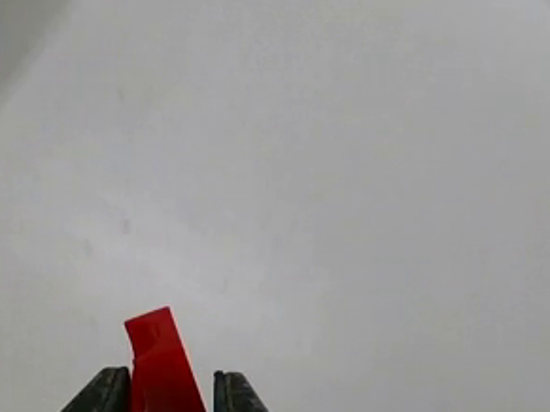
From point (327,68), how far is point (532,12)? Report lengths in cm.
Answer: 13.7 cm
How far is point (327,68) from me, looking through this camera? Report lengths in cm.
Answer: 37.7 cm
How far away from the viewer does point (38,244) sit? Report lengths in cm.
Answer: 30.7 cm
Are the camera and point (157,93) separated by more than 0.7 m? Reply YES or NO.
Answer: NO
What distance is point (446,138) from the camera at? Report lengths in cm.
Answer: 41.2 cm
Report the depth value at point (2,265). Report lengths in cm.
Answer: 30.0 cm
